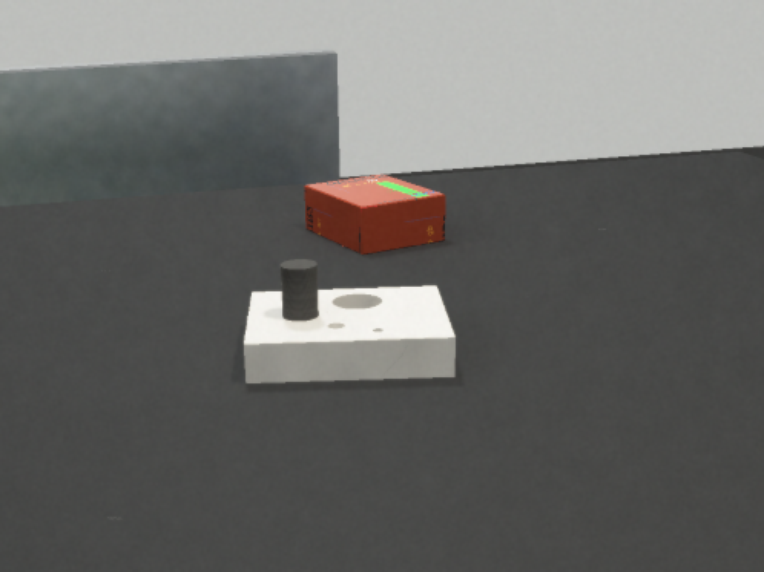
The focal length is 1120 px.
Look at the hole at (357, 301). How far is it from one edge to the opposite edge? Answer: roughly 2.5 cm
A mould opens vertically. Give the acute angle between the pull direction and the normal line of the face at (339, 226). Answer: roughly 90 deg
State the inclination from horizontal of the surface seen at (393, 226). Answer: roughly 90 deg
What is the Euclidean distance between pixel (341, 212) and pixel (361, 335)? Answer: roughly 22.9 cm
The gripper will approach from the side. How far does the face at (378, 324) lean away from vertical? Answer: roughly 90 deg
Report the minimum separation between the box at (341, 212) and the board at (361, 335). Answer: roughly 13.2 cm
